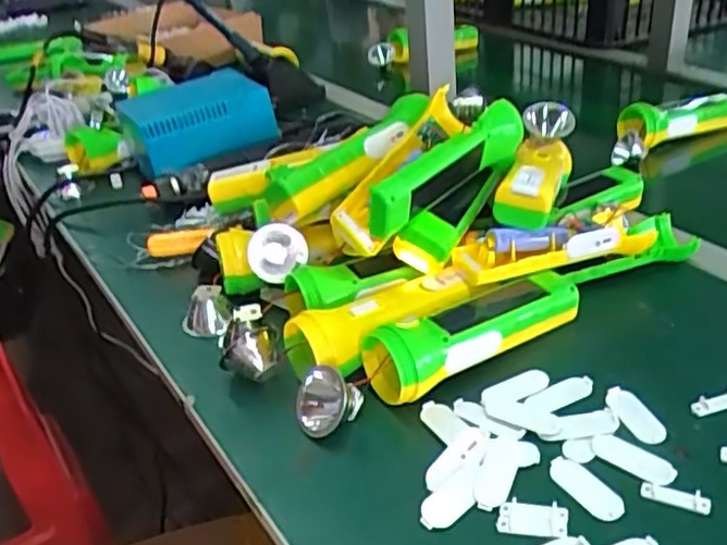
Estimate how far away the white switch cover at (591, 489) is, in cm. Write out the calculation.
Edge pixels: (551, 460), (620, 517)
Physical size ~ 5.0 cm
Apparent size = sqrt((620 - 551)**2 + (517 - 460)**2) = 89 px
Focal length ~ 710 px
Distance from the camera = focal length * physical size / apparent size = 710 * 5.0 / 89 = 39.9 cm
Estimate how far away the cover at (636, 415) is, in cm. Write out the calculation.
Edge pixels: (609, 388), (660, 443)
Physical size ~ 4.7 cm
Apparent size = sqrt((660 - 609)**2 + (443 - 388)**2) = 75 px
Distance from the camera = focal length * physical size / apparent size = 710 * 4.7 / 75 = 44.5 cm
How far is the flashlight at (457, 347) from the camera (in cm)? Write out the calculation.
Edge pixels: (364, 374), (579, 299)
Physical size ~ 15.7 cm
Apparent size = sqrt((579 - 364)**2 + (374 - 299)**2) = 228 px
Distance from the camera = focal length * physical size / apparent size = 710 * 15.7 / 228 = 48.9 cm
